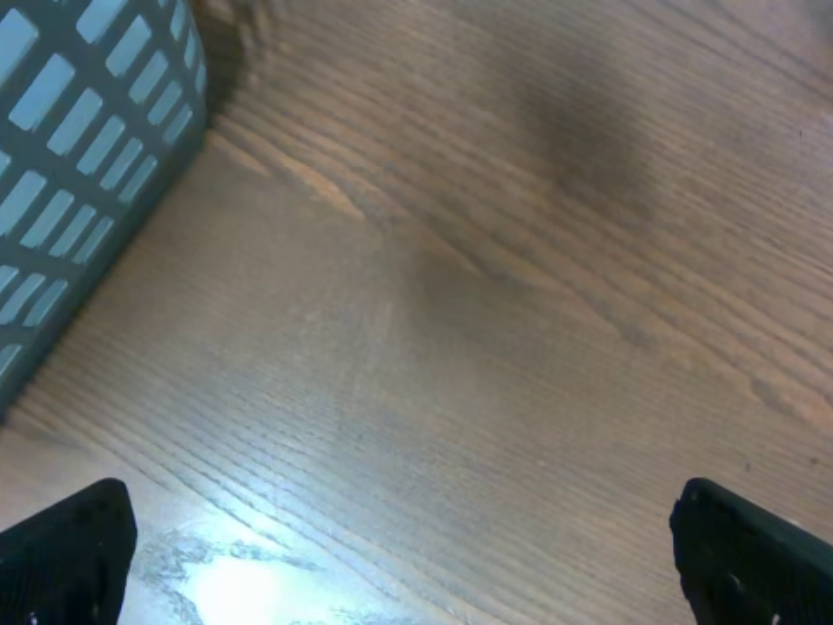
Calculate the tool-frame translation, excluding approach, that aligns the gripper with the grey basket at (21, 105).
left 0.119 m, up 0.054 m
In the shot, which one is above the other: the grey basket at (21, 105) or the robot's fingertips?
the grey basket at (21, 105)
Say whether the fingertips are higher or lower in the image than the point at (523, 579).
higher
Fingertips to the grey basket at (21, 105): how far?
0.175 m
